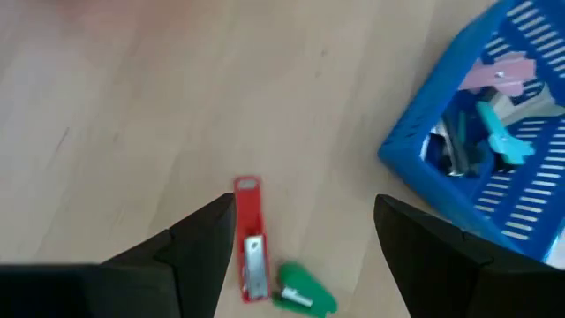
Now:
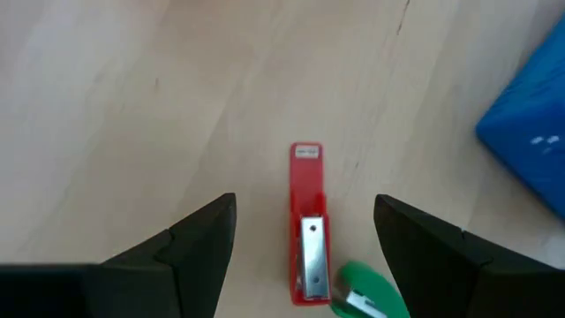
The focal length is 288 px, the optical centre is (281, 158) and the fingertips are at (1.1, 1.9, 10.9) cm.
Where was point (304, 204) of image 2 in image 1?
[246, 227]
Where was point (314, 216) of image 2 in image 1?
[255, 235]
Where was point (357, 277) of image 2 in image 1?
[290, 276]
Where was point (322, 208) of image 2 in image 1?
[261, 229]
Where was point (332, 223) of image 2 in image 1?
[269, 238]
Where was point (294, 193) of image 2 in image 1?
[238, 219]
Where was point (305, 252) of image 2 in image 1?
[249, 264]
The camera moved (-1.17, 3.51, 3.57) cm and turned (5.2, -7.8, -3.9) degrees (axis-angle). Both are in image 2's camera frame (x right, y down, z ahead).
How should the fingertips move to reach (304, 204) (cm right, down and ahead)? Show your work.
Same point in image 1: (246, 227)
Lens distortion: small
Without the rotation = (246, 227) rotated by (-5.2, 7.8, 3.9) degrees = (279, 253)
Parallax in y = 253 − 204 = 49 px
Pixels from centre = 253 − 158 = 95 px
Depth = (focal length × move down − pixels from centre × move ahead) / parallax = (288 × 3.51 − 95 × 3.57) / 49 = (1010.88 − 339.15) / 49 = 671.73 / 49 = 13.7 cm
Right of the camera = (x − centre x) × depth / focal length = (304 − 281) × 13.7 / 288 = 1.1 cm
Down from the camera = (y − centre y) × depth / focal length = (204 − 158) × 13.7 / 288 = 2.2 cm
From the fingertips = (right, down, depth) − fingertips = (1.1, 2.2, 13.7) − (1.1, 1.9, 10.9) = (0.0, 0.3, 2.8) cm
Between the fingers? no
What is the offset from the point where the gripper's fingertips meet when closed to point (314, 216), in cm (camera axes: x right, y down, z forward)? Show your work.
Same point in image 1: (255, 235)
Lens distortion: small
Without the rotation = (255, 235) rotated by (-5.2, 7.8, 3.9) degrees = (288, 263)
Parallax in y = 263 − 216 = 47 px
Pixels from centre = 263 − 158 = 105 px
Depth = (focal length × move down − pixels from centre × move ahead) / parallax = (288 × 3.51 − 105 × 3.57) / 47 = (1010.88 − 374.85) / 47 = 636.03 / 47 = 13.5 cm
Right of the camera = (x − centre x) × depth / focal length = (314 − 281) × 13.5 / 288 = 1.5 cm
Down from the camera = (y − centre y) × depth / focal length = (216 − 158) × 13.5 / 288 = 2.7 cm
From the fingertips = (right, down, depth) − fingertips = (1.5, 2.7, 13.5) − (1.1, 1.9, 10.9) = (0.4, 0.8, 2.6) cm
Between the fingers? no
